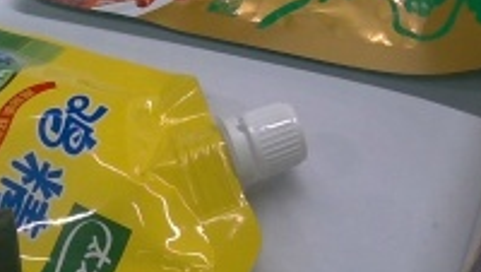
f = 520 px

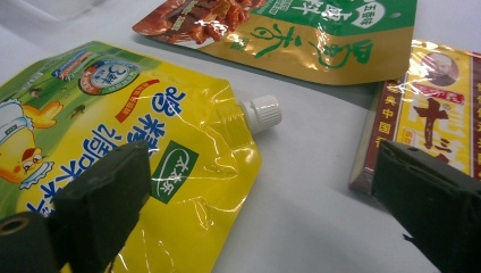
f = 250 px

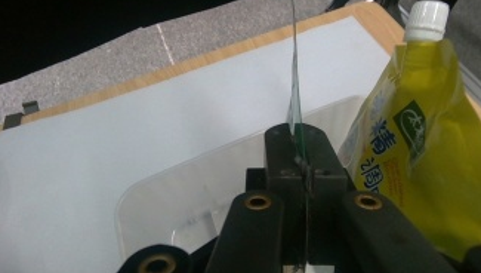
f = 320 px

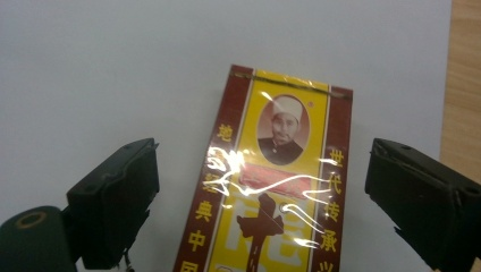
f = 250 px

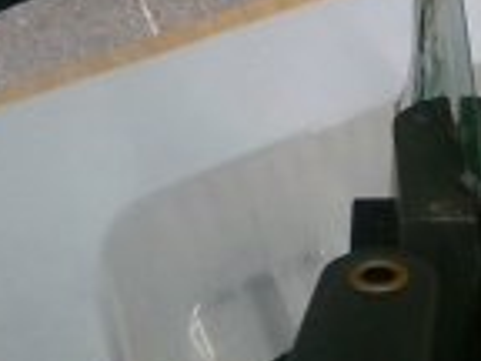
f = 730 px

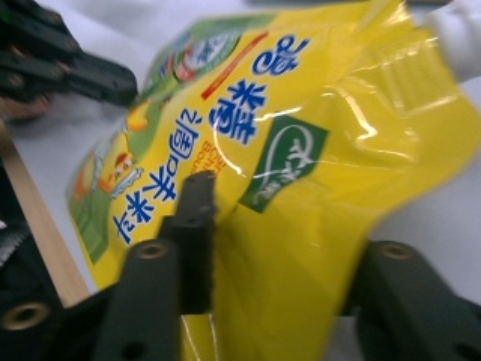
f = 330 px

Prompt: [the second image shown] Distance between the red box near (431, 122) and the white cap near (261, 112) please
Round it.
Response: 10 cm

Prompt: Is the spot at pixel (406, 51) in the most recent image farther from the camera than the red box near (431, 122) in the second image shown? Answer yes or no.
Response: no

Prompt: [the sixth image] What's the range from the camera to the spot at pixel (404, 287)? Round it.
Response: 6 cm

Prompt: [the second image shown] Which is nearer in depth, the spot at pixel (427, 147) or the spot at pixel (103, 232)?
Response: the spot at pixel (103, 232)

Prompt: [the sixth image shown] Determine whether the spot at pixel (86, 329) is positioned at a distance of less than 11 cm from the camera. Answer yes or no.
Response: yes

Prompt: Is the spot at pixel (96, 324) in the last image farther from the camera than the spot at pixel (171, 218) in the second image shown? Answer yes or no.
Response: no

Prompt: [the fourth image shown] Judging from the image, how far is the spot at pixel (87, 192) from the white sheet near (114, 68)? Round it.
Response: 11 cm

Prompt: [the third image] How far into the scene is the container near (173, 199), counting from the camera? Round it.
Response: 29 cm

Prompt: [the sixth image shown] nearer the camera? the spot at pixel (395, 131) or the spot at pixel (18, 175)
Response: the spot at pixel (395, 131)

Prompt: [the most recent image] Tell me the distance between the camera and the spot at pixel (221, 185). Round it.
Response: 10 cm

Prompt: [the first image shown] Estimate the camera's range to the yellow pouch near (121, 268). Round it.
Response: 14 cm

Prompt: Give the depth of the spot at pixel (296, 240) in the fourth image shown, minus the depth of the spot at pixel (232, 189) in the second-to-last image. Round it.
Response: -26 cm

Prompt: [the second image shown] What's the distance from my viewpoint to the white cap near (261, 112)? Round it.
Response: 15 cm

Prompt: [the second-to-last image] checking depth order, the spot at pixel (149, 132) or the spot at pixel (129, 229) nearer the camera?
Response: the spot at pixel (129, 229)

